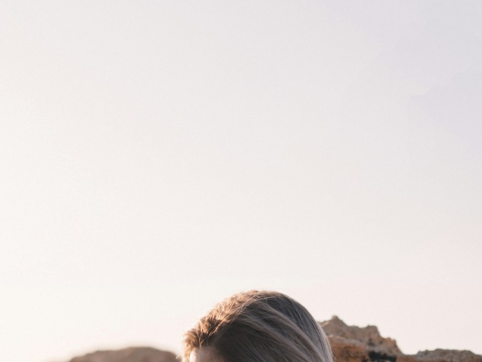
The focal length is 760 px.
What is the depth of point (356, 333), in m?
3.457
